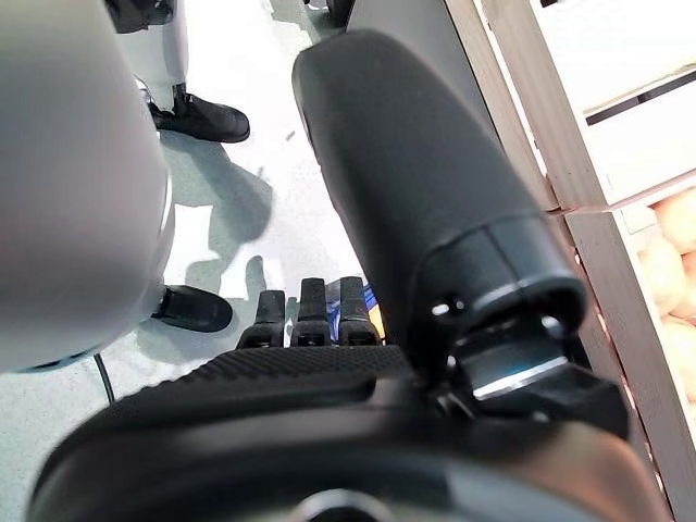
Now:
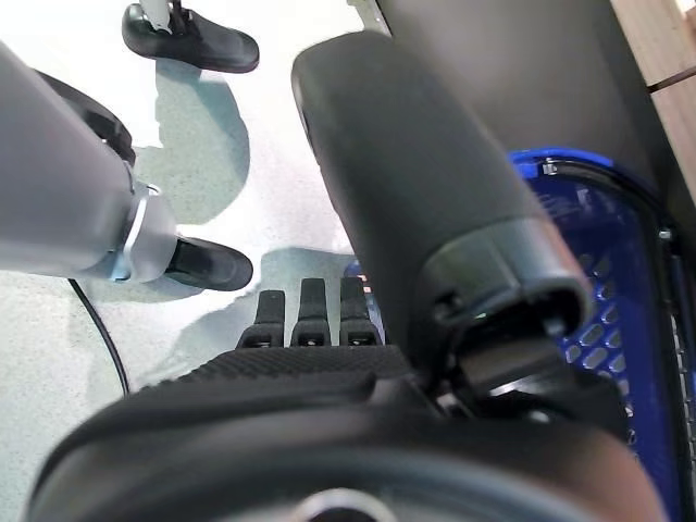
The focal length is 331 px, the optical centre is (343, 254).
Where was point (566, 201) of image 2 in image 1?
hidden
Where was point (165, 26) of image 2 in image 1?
[170, 109]
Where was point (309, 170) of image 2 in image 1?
[287, 226]
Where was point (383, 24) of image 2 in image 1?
hidden
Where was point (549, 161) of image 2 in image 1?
hidden
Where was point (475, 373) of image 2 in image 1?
on the gripper
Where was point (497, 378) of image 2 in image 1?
on the gripper
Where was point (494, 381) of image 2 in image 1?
on the gripper
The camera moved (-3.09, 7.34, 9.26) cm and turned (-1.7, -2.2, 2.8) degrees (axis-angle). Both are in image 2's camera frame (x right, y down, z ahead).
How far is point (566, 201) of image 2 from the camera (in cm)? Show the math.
Match in image 1: hidden, so can't triangulate
Depth ≈ 34.5 cm
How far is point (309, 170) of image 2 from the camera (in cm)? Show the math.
Match in image 1: (287, 226)
Lens distortion: small
With the camera's turn undone = (287, 226) rotated by (1.7, 2.2, -2.8) degrees = (298, 219)
Parallax in y = 219 - 170 = 49 px
Pixels from centre = 219 - 254 = -35 px
Depth = (focal length · move down - pixels from centre · move ahead) / parallax = (331 · 7.34 - (-35) · 9.26) / 49 = (2429.54 - (-324.1)) / 49 = 2753.64 / 49 = 56.2 cm
